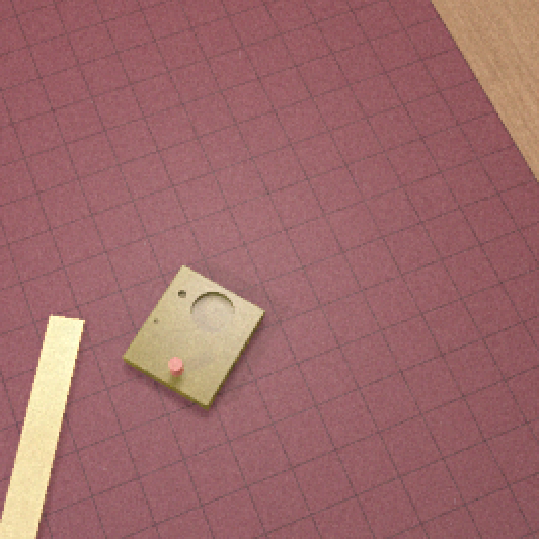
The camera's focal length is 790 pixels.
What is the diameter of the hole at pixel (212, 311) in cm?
4
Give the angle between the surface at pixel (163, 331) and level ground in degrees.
1
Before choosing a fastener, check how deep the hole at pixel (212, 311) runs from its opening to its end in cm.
1
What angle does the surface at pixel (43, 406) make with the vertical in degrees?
90
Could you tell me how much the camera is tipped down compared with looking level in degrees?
69
